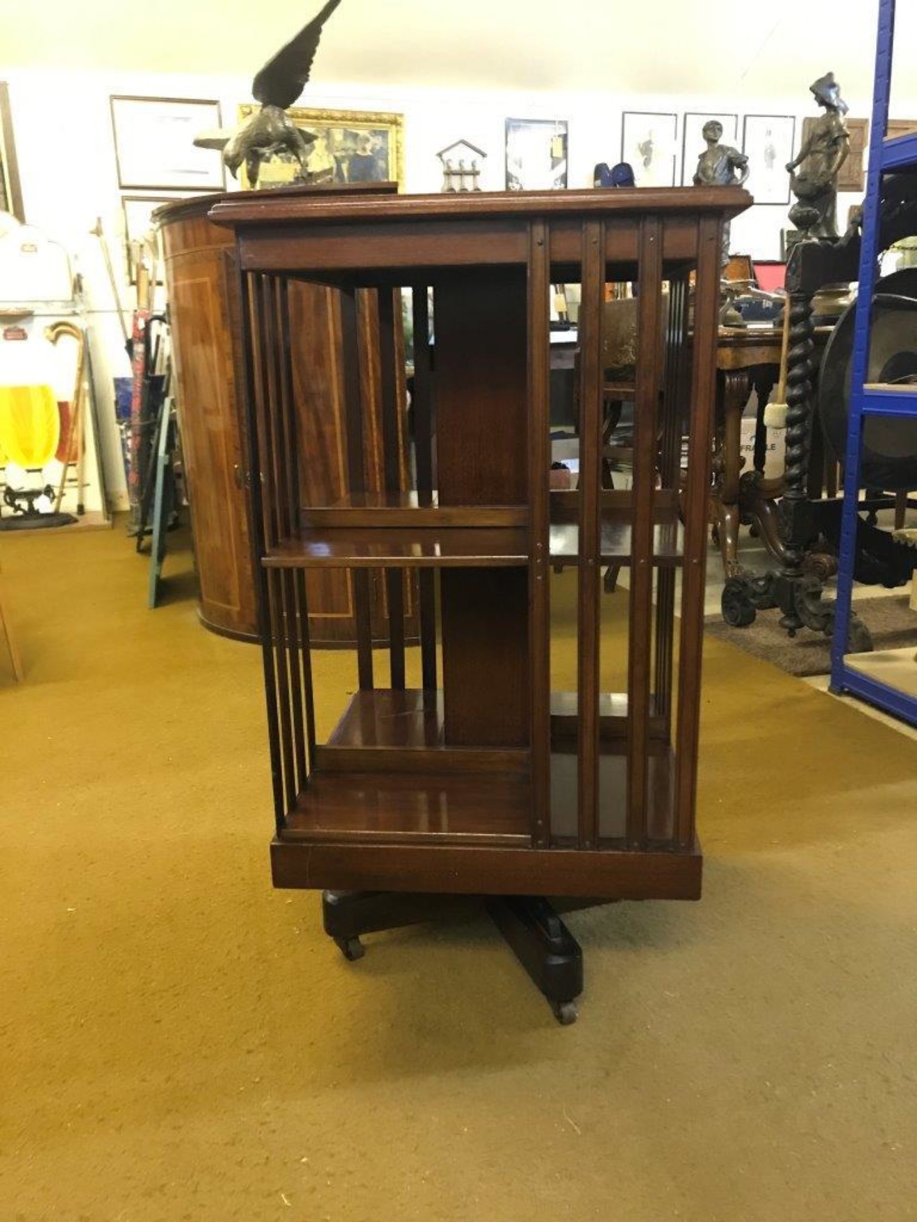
Prompt: What is the distance between the camera and the bookcase shelf at [401, 548]? Answer in centimetres. Reply in plain English.
Response: The bookcase shelf at [401, 548] sits about 134 centimeters away.

Prompt: Is the bookcase top at [477, 205] nearer to the camera than pixel [897, 859], or the other way round? Reply in plain English.
Response: That would be the bookcase top at [477, 205].

Prompt: The wooden slat at [695, 519] — depth? Answer in centimetres. Reply in plain English.
Response: It's roughly 127 centimeters from the lens.

Prompt: Give the depth of the wooden display stand at [485, 555] relative to the camera. Answer in centimetres. Reply in plain English.
Response: Roughly 131 centimeters.

Prompt: depth from camera for pixel [562, 1045]
Answer in centimetres. Reply in plain English.
Response: 137 centimeters from the camera.

Prompt: Work out how far pixel [581, 1025] is from the camera's viewpoint. Answer in centimetres. Reply in plain English.
Response: That's 140 centimeters.

Prompt: If I'm looking through this camera, how far away is pixel [335, 851]? Answer in centimetres. Reply in plain English.
Response: The camera is 137 centimeters from pixel [335, 851].

